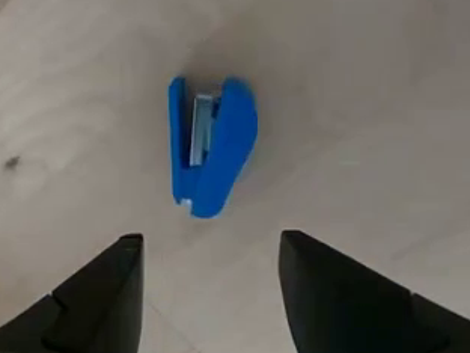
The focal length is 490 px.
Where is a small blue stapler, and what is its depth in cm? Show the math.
Pixel: (213, 127)
Edges: (213, 95), (213, 216)
Size in pixels = 216 - 95 = 121 px
Physical size ≈ 3.5 cm
Distance = focal length × physical size / size in pixels = 490 × 3.5 / 121 = 14.2 cm
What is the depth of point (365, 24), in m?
0.135
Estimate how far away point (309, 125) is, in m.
0.147
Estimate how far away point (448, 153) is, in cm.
14.6
